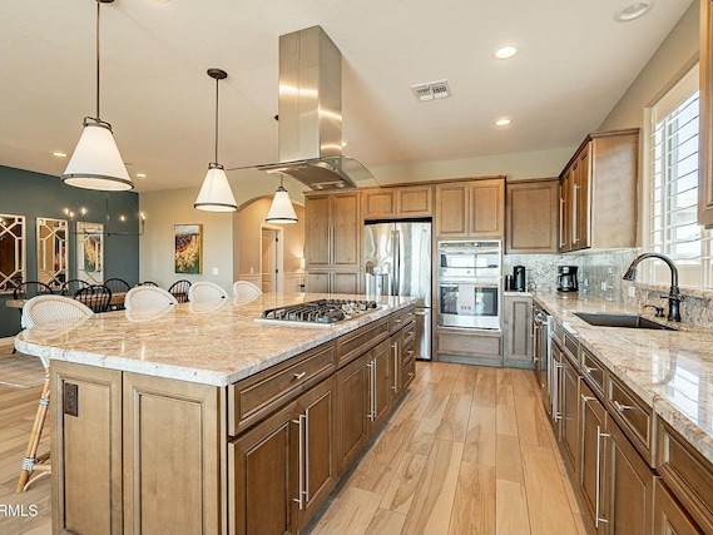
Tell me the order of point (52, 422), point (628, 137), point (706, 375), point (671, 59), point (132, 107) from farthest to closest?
point (132, 107) → point (628, 137) → point (671, 59) → point (52, 422) → point (706, 375)

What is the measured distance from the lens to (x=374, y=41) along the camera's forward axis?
2384 mm

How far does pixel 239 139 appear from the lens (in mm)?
4307

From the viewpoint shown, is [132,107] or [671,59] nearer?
[671,59]

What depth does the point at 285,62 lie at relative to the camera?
7.66 ft

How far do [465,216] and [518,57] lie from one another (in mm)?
2152

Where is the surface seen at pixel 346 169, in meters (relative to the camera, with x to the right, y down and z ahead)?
(-0.07, -0.69, 2.53)

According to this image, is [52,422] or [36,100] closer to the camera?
[52,422]

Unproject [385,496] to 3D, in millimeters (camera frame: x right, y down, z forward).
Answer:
(154, 1240, 1953)

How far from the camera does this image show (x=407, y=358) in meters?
3.40

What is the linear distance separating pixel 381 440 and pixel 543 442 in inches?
44.8

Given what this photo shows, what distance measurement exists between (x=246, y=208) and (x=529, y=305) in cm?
558

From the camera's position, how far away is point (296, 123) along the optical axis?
2.36 metres

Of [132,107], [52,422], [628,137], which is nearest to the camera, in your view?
[52,422]

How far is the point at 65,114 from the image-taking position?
3.51 metres

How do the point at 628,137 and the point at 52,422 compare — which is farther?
the point at 628,137

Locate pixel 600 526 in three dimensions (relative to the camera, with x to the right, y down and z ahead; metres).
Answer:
(0.96, 1.02, 1.44)

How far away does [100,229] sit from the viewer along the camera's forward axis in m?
6.61

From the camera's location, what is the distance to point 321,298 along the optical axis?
11.2 feet

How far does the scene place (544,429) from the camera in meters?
2.77

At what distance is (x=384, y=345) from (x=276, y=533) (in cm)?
144

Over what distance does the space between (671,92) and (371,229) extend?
3.18 meters

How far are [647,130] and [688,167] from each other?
62cm
